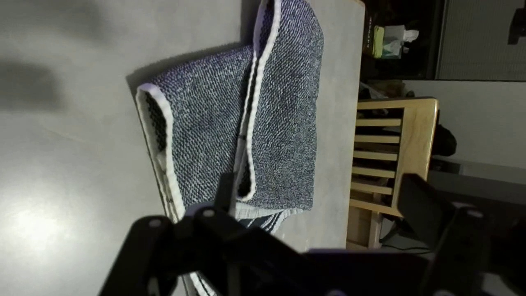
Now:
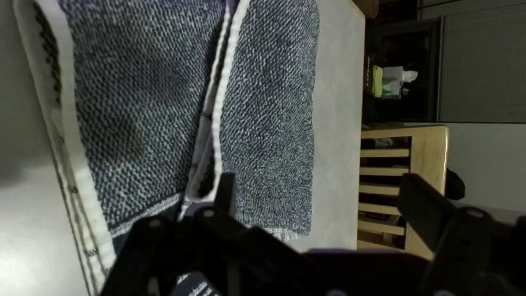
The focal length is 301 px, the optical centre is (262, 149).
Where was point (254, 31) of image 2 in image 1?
[274, 68]
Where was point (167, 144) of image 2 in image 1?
[218, 162]
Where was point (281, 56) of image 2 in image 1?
[294, 86]
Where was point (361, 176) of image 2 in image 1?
[357, 142]
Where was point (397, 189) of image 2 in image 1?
[388, 155]
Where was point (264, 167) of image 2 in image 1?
[281, 168]
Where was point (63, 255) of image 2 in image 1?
hidden
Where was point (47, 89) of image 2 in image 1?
[153, 142]
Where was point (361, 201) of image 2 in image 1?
[355, 165]
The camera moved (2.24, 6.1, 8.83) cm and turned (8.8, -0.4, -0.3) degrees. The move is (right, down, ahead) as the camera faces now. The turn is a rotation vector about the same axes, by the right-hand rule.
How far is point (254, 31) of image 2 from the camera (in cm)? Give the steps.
Same point in image 1: (274, 68)
Lens distortion: small
Without the rotation = (274, 68) rotated by (-8.8, 0.4, 0.3) degrees = (276, 116)
Shift in y = 116 - 31 = 85 px
Pixels from centre = 116 - 149 = -33 px
Depth = (focal length * move down - pixels from centre * move ahead) / shift = (301 * 6.1 - (-33) * 8.83) / 85 = (1836.1 - (-291.39)) / 85 = 2127.49 / 85 = 25.0 cm
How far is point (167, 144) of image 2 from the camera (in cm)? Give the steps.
Same point in image 1: (218, 162)
Lens distortion: small
Without the rotation = (218, 162) rotated by (-8.8, 0.4, 0.3) degrees = (219, 209)
Shift in y = 209 - 144 = 65 px
Pixels from centre = 209 - 149 = 60 px
Depth = (focal length * move down - pixels from centre * move ahead) / shift = (301 * 6.1 - 60 * 8.83) / 65 = (1836.1 - 529.8) / 65 = 1306.3 / 65 = 20.1 cm
